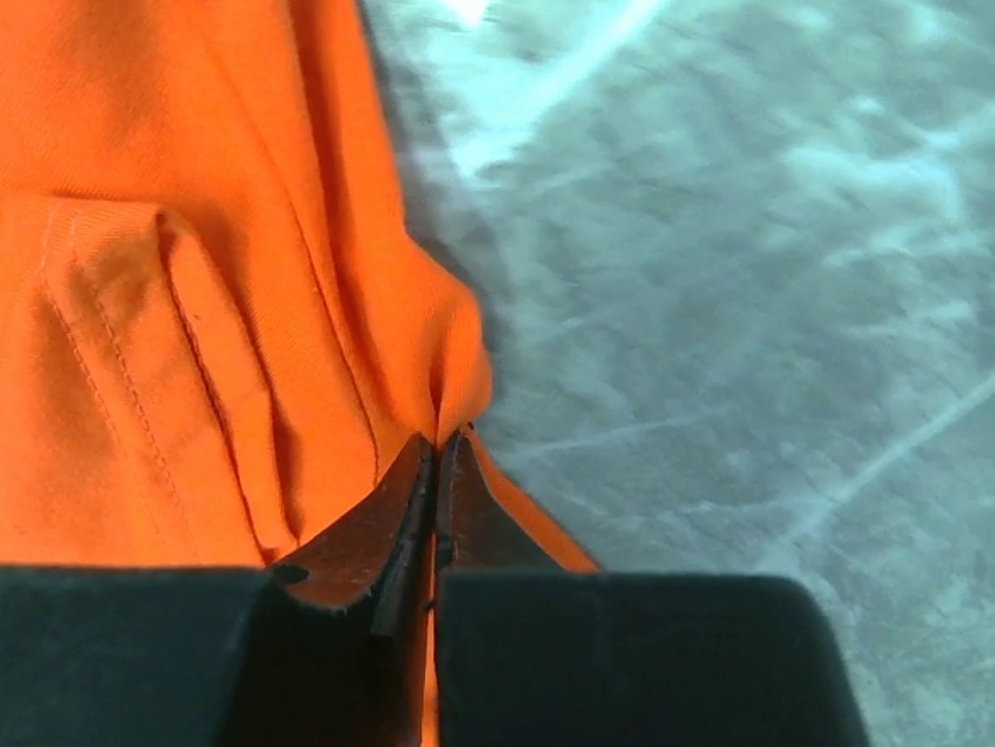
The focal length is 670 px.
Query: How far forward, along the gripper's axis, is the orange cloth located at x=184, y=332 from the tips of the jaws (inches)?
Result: Around 0.6 in.
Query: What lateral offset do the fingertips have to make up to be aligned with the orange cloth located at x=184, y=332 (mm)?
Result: 55 mm to the left.
